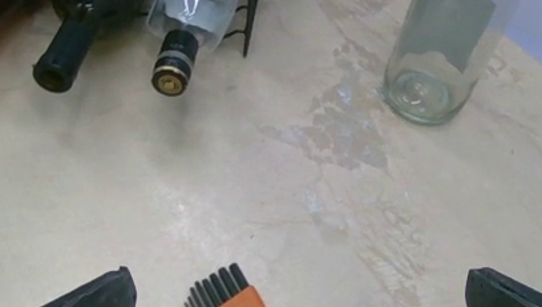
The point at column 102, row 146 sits 18.8 inches from the camera.
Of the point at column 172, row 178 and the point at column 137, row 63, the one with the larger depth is the point at column 137, row 63.
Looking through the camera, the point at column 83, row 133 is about 19.0 inches away.
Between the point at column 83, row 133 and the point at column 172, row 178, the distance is 3.4 inches.
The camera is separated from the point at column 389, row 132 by 20.8 inches.
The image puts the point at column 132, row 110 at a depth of 19.9 inches.
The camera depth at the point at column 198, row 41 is 20.0 inches.
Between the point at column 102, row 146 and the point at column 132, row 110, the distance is 1.8 inches.
